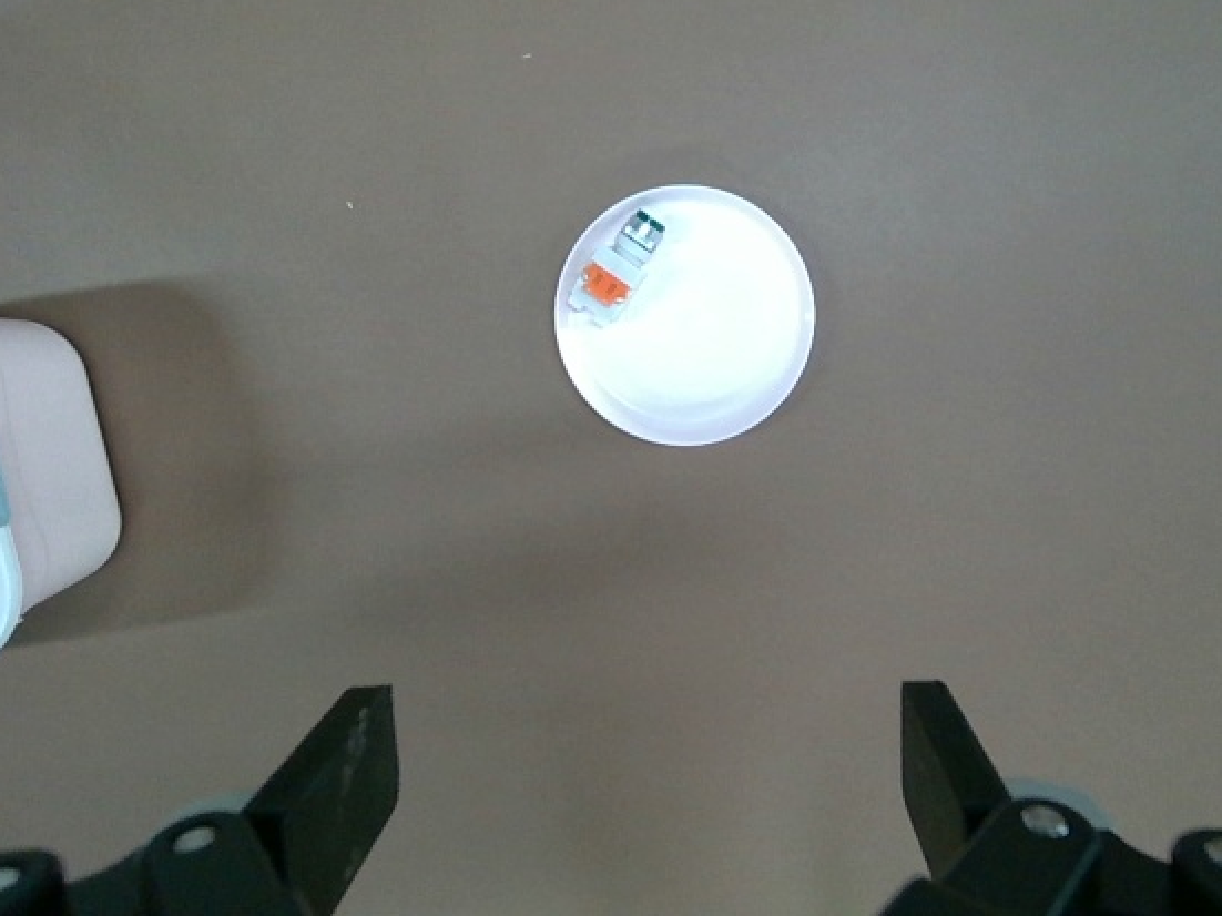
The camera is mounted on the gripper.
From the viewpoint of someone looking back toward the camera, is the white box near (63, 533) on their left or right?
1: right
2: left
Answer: 1
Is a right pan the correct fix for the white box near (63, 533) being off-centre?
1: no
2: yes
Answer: 1
